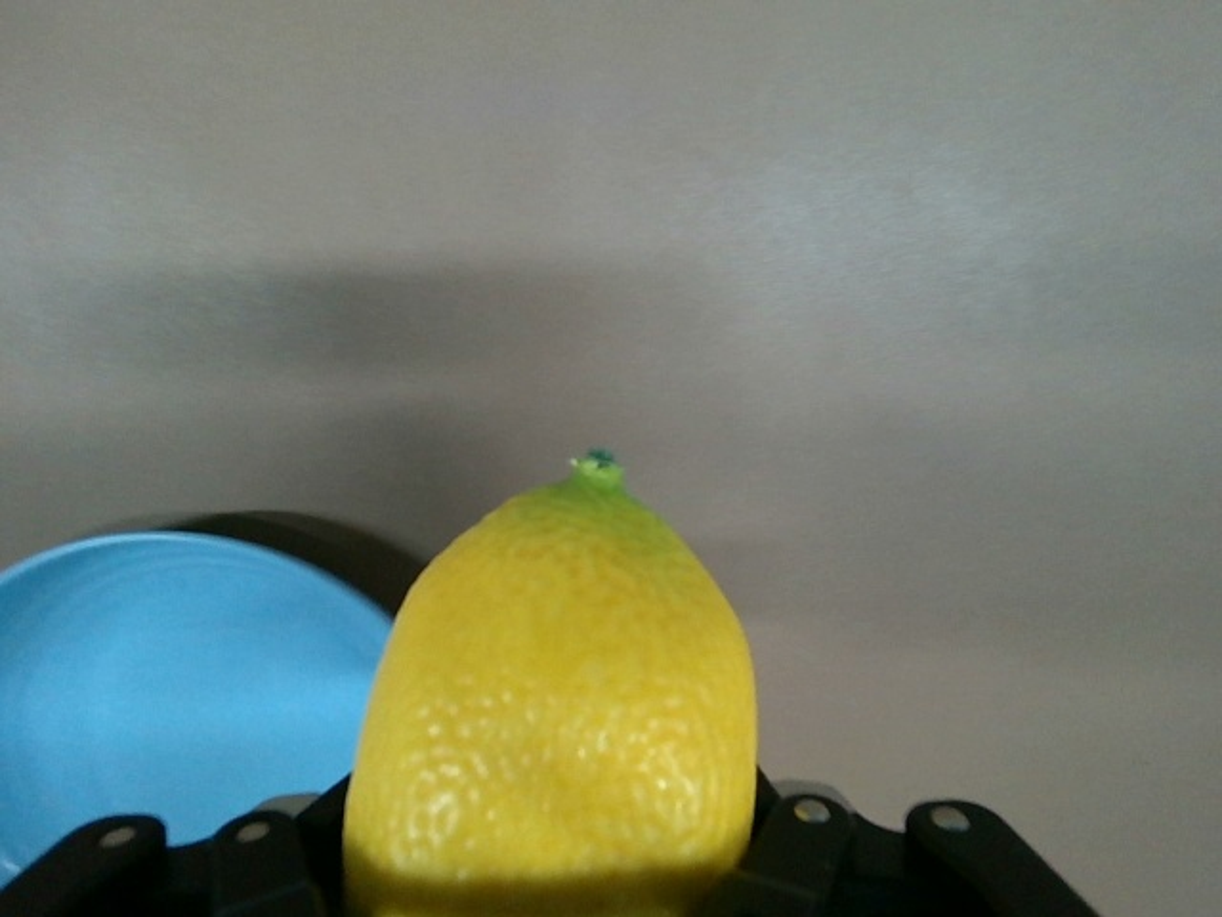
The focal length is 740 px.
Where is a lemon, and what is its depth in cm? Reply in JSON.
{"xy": [558, 746], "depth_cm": 8.9}
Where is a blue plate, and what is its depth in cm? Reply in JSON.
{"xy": [188, 673], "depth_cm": 25.8}
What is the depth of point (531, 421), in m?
0.245
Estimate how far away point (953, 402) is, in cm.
24.2
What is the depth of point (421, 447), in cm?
24.7
